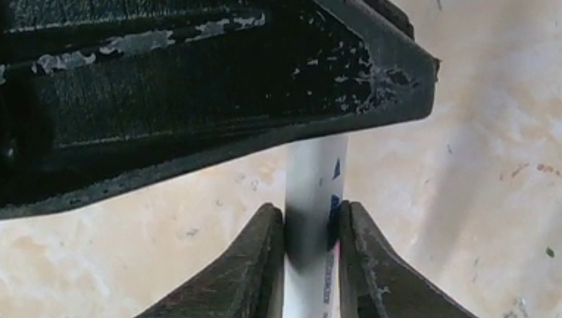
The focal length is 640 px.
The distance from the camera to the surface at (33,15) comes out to 9.8 cm.
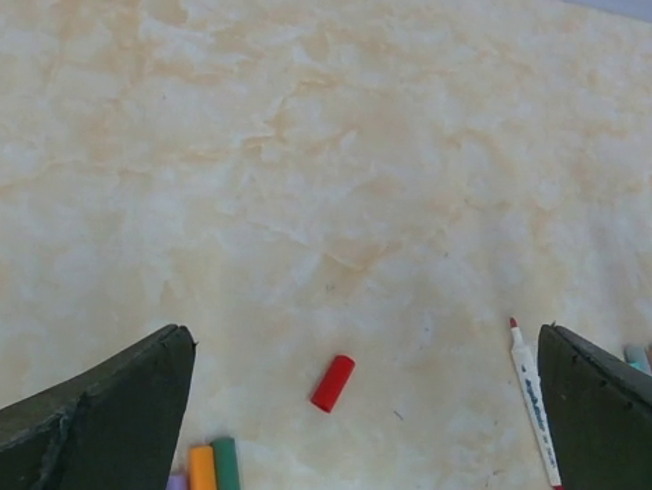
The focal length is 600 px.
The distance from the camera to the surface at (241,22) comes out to 39.7 cm.
